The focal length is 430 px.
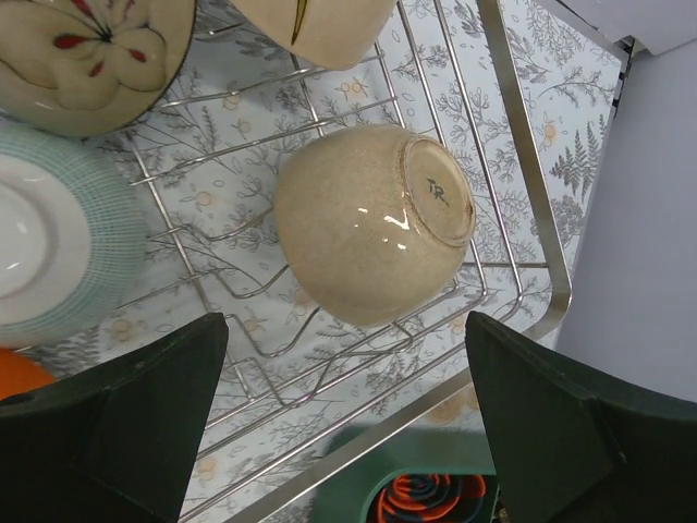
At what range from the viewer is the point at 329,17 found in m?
0.19

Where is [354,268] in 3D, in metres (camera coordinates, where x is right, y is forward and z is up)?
(0.003, 0.202, -0.001)

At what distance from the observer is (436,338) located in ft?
1.16

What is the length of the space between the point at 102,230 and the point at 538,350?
18.8 cm

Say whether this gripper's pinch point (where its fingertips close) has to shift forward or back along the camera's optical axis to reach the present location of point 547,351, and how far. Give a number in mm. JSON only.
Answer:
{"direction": "back", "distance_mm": 44}

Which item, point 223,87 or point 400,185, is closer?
point 400,185

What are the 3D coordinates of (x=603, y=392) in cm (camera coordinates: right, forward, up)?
(4.7, 7.8, -2.3)

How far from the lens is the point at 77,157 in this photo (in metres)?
0.20

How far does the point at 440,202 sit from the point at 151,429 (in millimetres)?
160

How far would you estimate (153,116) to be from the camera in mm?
259

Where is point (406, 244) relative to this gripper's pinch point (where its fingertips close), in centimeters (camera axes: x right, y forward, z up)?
(2.8, 4.9, 2.9)

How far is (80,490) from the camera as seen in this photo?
7.0 centimetres

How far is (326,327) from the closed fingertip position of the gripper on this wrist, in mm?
167

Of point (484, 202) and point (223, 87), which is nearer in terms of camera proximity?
point (223, 87)

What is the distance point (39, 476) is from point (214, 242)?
227 millimetres

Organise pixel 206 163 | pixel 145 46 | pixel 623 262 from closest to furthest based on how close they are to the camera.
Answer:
1. pixel 145 46
2. pixel 206 163
3. pixel 623 262

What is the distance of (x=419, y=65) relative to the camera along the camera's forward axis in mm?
315

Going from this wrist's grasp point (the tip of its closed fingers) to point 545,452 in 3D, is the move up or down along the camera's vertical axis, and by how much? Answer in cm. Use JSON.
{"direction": "down", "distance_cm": 1.9}

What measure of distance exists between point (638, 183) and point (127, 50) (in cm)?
44.8

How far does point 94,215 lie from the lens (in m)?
0.19

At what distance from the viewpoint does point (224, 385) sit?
28.8 centimetres

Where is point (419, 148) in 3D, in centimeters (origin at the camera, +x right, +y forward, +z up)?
(3.5, 21.1, 5.8)

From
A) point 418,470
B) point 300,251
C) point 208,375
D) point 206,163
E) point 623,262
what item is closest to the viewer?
point 208,375

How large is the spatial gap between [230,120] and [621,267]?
0.38 m

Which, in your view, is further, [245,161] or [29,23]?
[245,161]

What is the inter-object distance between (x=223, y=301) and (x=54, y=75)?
6.33 inches

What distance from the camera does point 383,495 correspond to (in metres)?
0.28
